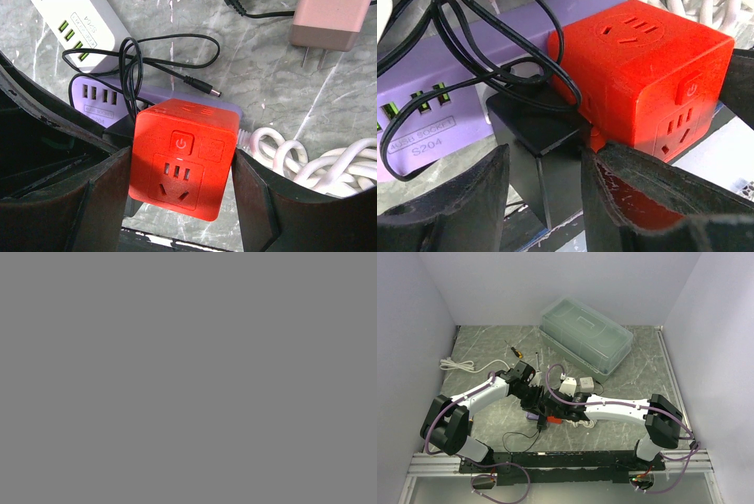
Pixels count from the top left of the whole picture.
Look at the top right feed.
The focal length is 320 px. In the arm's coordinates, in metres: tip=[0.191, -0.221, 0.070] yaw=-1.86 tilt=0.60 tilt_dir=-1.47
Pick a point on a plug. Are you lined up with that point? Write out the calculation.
Plug: pixel (541, 131)
Spot straight below the gripper: (544, 152)
Error right in the picture ≈ -0.004 m
Error up in the picture ≈ 0.016 m
Picture right, in the arm's axes = (cos(yaw), sin(yaw)) = (cos(-1.86), sin(-1.86)) = (-0.285, -0.958)
Picture up, in the arm's axes = (-sin(yaw), cos(yaw)) = (0.958, -0.285)
Move = error right · picture right + error up · picture up = -0.004 · (-0.285, -0.958) + 0.016 · (0.958, -0.285) = (0.016, -0.001) m
Target = tip + move = (0.191, -0.221) + (0.016, -0.001) = (0.207, -0.222) m
Distance to move = √(0.016² + (-0.001)²) = 0.016 m
Lined up (within 0.02 m)? 0.016 < 0.02, so yes
